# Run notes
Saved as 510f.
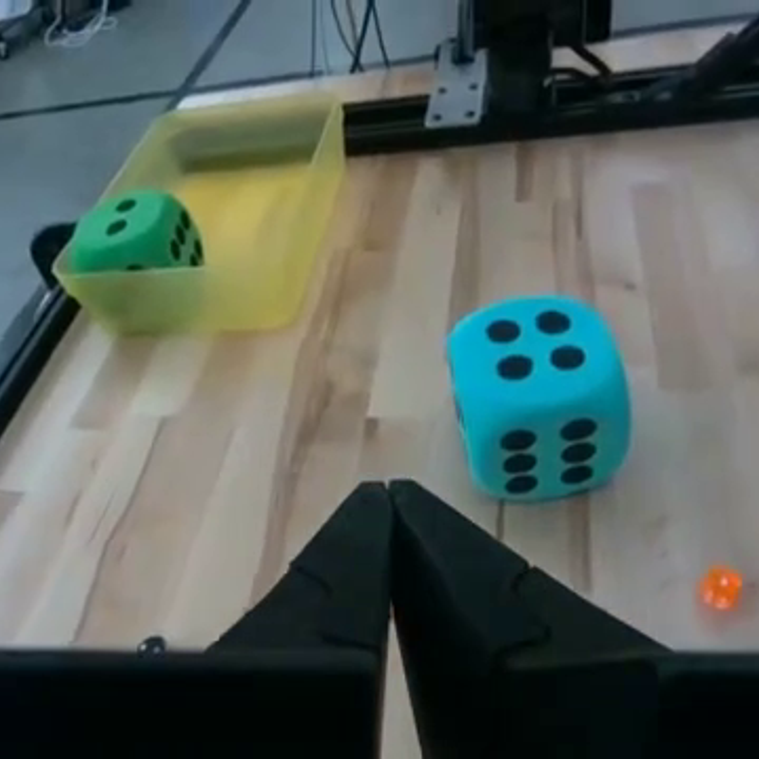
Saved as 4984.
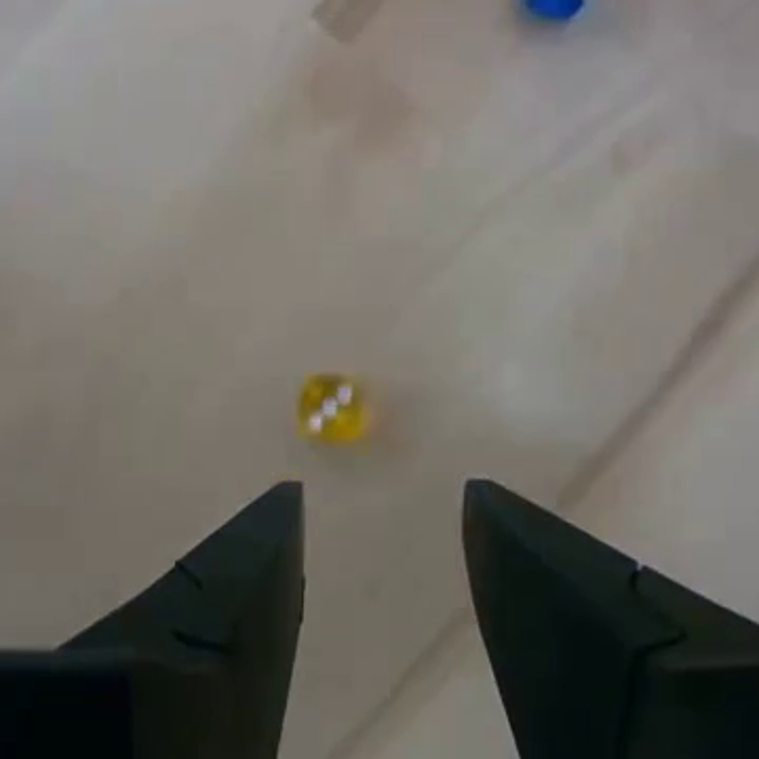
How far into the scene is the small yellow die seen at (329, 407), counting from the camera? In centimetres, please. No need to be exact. About 15 centimetres
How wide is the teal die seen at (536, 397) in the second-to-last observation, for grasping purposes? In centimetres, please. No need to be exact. About 8 centimetres
